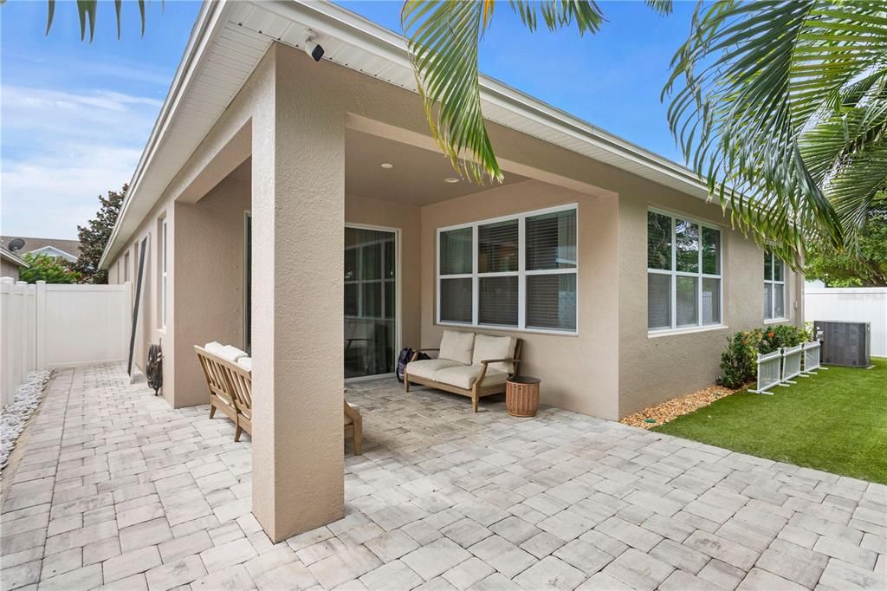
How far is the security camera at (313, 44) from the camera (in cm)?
262.9
